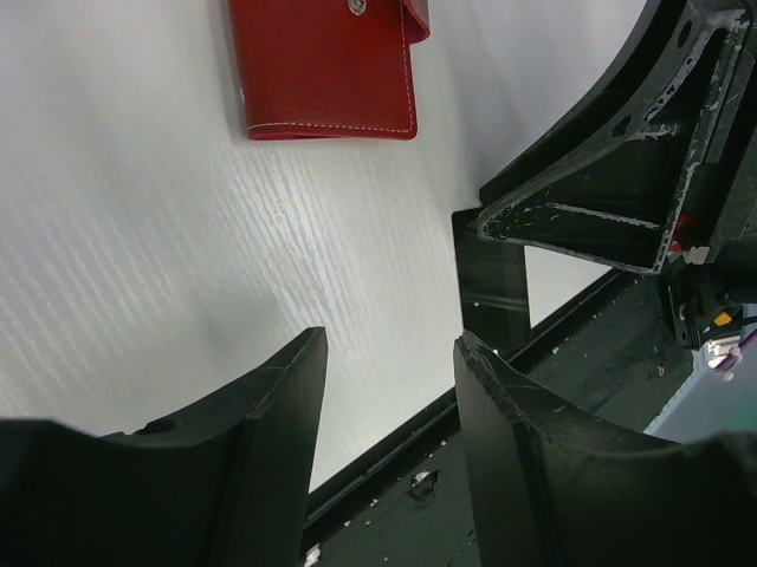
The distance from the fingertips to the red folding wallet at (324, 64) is 10.8 cm.
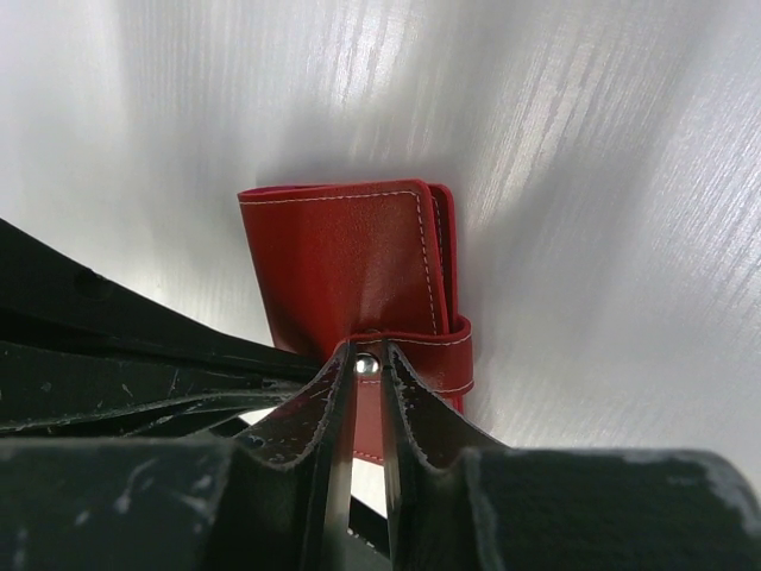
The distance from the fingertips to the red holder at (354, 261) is 3.0 cm.
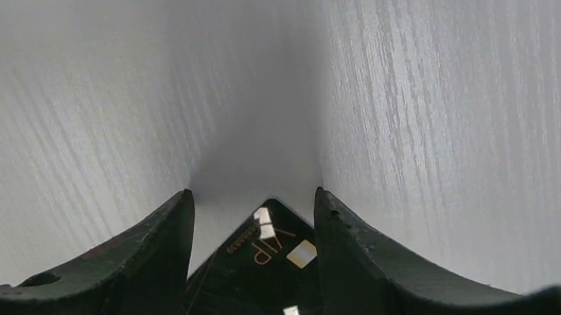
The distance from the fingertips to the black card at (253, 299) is 4.8 cm.
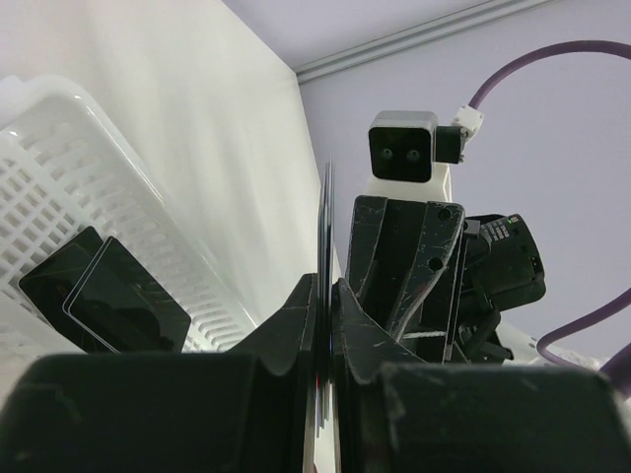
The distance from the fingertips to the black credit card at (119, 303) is 13.3 cm.
